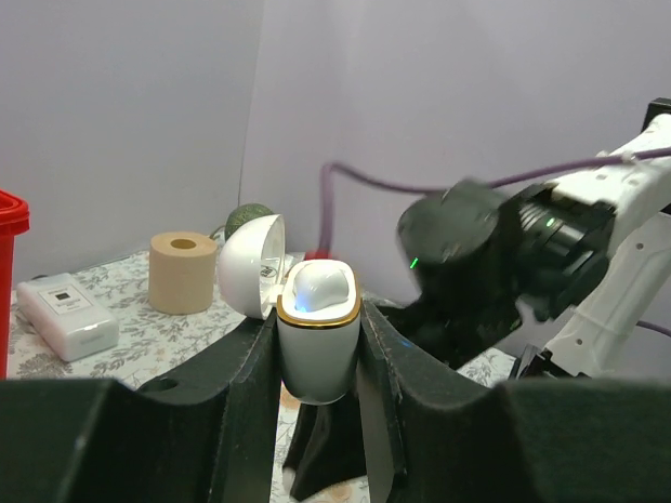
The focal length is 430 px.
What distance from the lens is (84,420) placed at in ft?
0.103

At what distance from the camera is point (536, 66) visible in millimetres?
692

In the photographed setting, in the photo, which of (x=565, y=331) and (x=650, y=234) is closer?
(x=650, y=234)

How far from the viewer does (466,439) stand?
4.0 centimetres

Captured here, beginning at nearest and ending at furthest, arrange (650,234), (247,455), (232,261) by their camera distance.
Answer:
(247,455) < (232,261) < (650,234)

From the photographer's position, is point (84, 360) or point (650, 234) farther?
point (84, 360)

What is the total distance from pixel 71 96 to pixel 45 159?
109 mm

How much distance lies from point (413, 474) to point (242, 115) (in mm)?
1029

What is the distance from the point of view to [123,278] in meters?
0.753

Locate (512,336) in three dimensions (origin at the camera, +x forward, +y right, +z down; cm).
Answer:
(82.3, 34.1, 16.5)

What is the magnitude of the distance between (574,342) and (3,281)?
23.56 inches

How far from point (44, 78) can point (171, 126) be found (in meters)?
0.246

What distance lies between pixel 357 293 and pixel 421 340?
0.574ft

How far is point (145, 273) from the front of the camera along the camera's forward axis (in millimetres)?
784

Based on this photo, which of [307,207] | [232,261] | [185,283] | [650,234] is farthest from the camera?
[307,207]

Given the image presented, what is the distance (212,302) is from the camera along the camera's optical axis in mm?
739

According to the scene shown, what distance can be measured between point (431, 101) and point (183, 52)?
48.1 cm

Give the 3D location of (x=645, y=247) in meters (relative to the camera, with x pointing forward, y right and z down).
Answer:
(0.442, 0.320, -0.004)

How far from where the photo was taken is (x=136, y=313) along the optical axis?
0.667 metres

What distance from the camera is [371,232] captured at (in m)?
0.917

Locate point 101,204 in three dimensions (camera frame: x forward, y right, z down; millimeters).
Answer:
(777, -438, -87)

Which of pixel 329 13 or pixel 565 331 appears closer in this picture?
pixel 565 331

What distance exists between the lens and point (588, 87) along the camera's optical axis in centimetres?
66.5
